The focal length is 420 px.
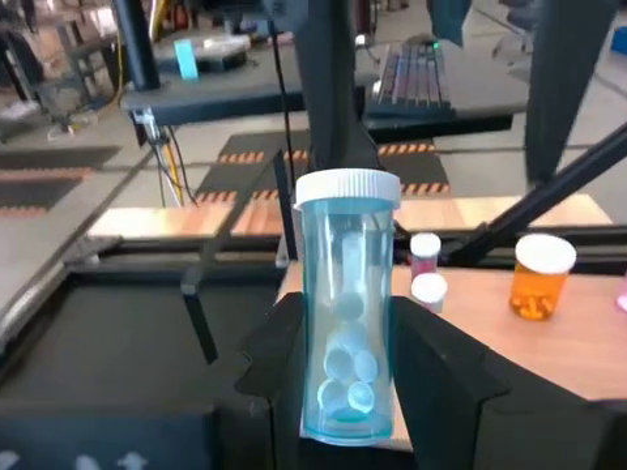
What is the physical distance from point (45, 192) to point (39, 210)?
0.840 ft

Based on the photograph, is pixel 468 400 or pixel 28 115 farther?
pixel 28 115

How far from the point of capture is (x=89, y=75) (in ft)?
13.167

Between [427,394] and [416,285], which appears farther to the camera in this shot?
[416,285]

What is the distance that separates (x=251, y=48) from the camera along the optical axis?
0.963m

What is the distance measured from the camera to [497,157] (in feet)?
8.558

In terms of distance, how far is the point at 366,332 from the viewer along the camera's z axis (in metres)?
0.103

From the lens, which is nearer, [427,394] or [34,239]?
[427,394]

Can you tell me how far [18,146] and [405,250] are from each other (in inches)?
158.54

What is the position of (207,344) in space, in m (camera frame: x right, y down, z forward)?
(-0.071, 0.072, 0.279)

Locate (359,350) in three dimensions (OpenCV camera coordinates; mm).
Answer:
(11, 28, 101)

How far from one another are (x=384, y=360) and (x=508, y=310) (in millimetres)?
331

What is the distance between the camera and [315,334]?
0.344 ft

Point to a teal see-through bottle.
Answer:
(344, 313)

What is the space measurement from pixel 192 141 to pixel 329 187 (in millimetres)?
3292

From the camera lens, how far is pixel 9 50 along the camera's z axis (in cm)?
381.4

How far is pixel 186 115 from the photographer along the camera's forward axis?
0.761m

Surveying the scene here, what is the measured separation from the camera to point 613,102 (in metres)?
3.059
